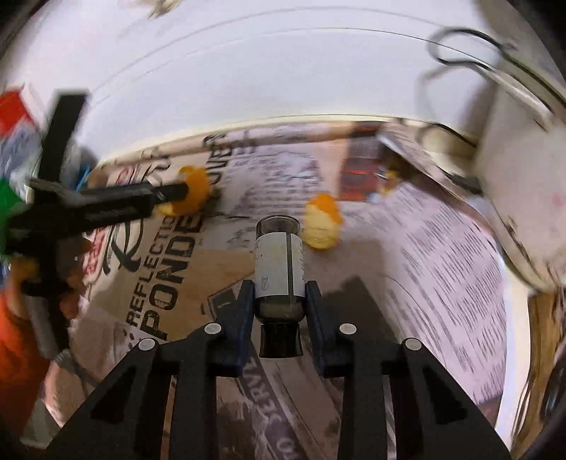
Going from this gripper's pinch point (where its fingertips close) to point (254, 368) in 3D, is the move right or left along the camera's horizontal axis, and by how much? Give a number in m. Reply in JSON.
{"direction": "left", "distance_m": 0.020}

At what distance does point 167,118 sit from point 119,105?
0.11m

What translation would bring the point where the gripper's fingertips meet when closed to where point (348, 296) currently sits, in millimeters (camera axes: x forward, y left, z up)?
(51, -62, -18)

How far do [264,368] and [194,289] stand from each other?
0.353 feet

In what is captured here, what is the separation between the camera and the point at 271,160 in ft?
0.97

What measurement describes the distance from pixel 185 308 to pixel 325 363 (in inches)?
7.08

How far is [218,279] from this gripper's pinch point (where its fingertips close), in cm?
10.2

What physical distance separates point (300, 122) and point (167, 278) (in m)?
0.26

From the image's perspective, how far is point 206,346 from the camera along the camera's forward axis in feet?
0.22

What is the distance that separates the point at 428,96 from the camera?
0.657 ft

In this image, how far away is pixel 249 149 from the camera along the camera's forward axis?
12.55 inches

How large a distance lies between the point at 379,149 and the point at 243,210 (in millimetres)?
209

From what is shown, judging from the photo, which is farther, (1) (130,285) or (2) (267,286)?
(1) (130,285)

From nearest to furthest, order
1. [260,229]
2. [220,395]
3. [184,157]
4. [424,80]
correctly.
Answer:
[260,229]
[220,395]
[424,80]
[184,157]

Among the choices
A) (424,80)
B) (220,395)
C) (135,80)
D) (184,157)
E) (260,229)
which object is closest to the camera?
(260,229)

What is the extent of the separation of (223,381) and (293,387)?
2.41 inches

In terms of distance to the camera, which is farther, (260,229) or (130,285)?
(130,285)

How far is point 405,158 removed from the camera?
19.1 cm

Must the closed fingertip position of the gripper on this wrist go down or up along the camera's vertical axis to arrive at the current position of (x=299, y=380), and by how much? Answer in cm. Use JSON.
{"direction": "down", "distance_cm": 8.3}

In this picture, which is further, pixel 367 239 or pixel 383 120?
pixel 383 120

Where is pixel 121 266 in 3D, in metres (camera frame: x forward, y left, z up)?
(0.246, 0.216, -0.045)

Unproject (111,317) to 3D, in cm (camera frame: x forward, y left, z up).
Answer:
(20.6, 21.3, -10.7)

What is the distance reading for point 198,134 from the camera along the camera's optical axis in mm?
311

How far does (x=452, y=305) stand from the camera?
0.15 m

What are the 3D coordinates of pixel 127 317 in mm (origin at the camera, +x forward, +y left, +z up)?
(203, 178, -99)

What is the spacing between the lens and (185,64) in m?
0.21

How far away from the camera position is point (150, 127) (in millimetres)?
310
